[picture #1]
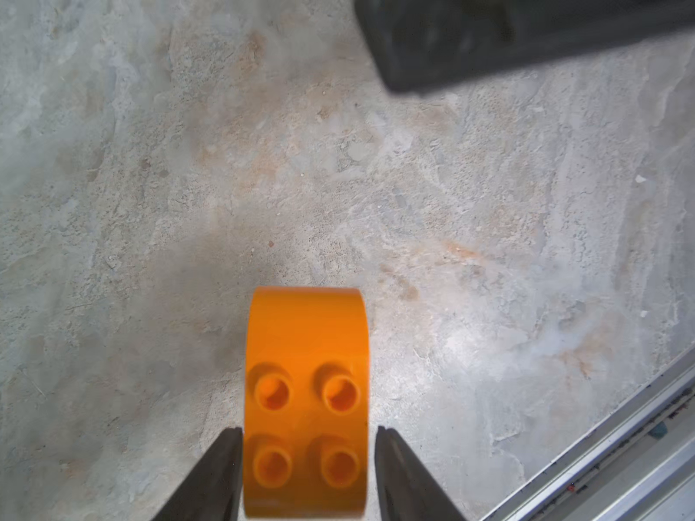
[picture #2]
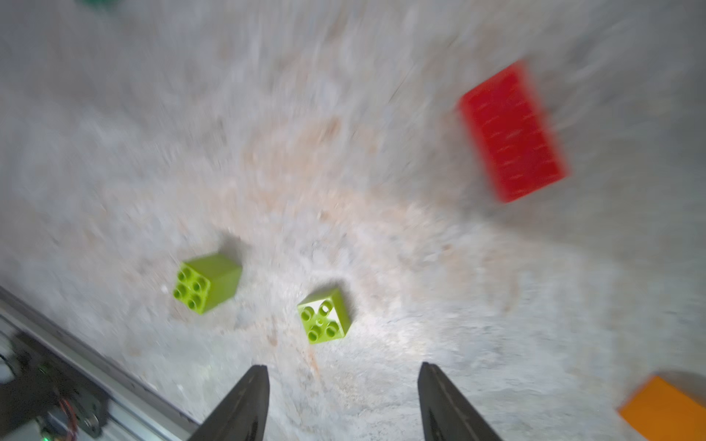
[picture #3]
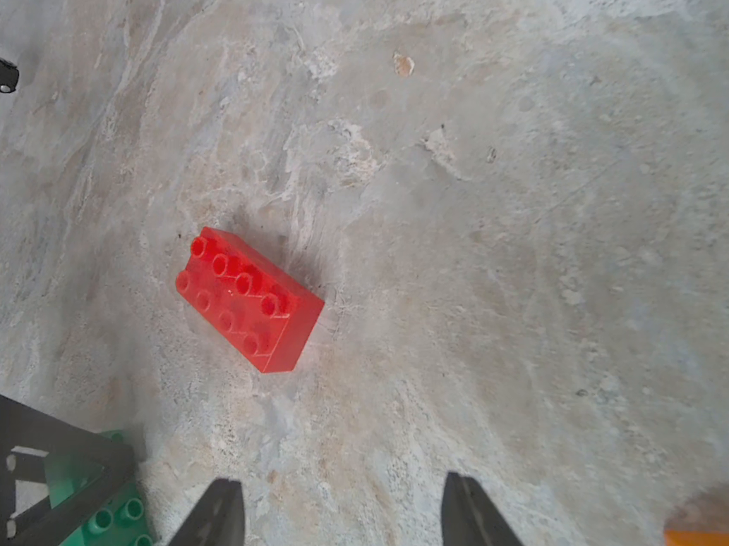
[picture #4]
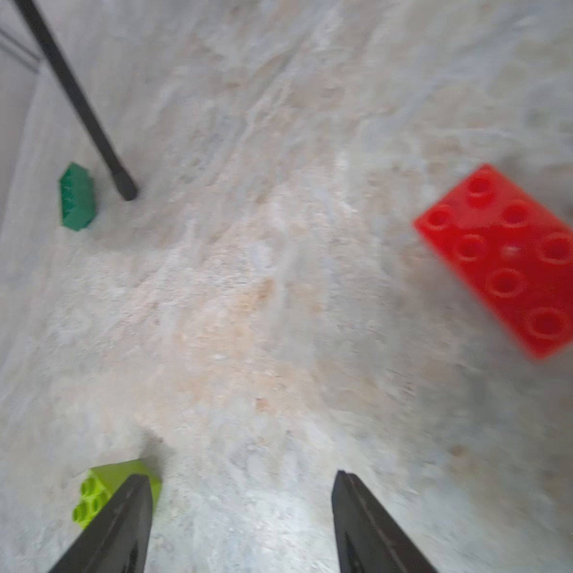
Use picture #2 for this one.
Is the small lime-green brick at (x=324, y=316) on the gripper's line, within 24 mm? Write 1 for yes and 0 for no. 0
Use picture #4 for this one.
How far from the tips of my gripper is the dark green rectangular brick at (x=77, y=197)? Approximately 329 mm.
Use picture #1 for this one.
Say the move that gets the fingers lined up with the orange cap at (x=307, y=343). 1 mm left and 41 mm up.
